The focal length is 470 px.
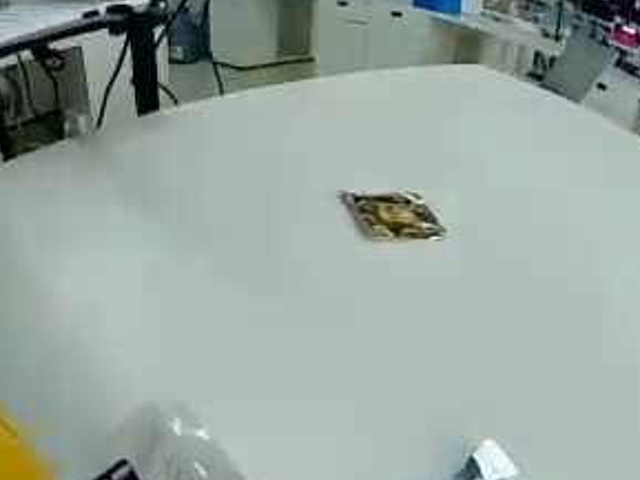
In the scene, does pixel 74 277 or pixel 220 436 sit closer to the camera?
pixel 220 436

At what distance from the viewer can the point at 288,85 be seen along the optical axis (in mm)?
602

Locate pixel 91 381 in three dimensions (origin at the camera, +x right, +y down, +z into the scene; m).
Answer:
(-0.100, 0.061, 0.181)

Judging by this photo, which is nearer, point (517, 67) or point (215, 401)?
point (215, 401)

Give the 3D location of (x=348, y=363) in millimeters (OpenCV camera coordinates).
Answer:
(14, 56, 209)

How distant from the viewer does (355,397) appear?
0.19 meters

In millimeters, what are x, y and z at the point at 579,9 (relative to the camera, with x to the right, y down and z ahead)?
(2819, -2563, 3977)

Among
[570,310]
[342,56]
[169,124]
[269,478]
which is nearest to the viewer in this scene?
[269,478]

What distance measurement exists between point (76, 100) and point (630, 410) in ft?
6.95

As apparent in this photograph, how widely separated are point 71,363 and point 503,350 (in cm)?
21.7

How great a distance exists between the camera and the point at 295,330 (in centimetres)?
22.4

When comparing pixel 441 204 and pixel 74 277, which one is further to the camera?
pixel 441 204

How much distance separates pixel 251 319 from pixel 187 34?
3.89 meters

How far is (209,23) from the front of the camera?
341.4 centimetres

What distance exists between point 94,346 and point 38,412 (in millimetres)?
44

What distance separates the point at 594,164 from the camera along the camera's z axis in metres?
0.53

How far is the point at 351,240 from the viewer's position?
0.974ft

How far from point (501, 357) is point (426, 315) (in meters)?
0.05

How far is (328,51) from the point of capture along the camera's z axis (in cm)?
285.7

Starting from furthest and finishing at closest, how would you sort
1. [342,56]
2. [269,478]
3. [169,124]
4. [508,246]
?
[342,56] → [169,124] → [508,246] → [269,478]

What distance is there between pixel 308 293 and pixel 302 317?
0.067 feet

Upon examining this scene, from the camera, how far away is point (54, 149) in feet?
1.30

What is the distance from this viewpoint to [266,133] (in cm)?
43.8
